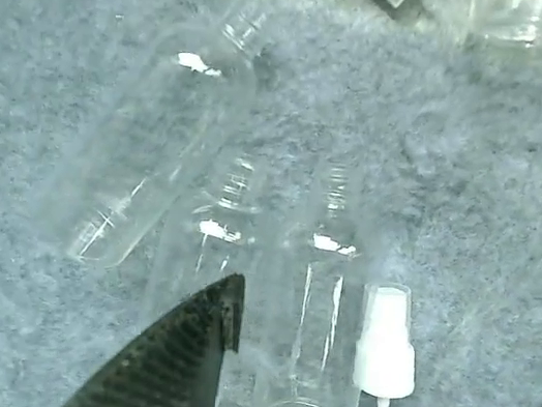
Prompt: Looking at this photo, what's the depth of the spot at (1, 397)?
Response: 248 mm

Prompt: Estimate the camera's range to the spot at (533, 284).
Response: 184 mm

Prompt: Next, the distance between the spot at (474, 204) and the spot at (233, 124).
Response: 103 mm

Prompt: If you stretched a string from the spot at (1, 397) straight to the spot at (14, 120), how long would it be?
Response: 144 mm

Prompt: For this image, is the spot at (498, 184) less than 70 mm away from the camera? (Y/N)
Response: N

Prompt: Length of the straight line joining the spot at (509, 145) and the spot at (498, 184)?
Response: 16 mm

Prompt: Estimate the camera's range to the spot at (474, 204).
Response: 183 mm

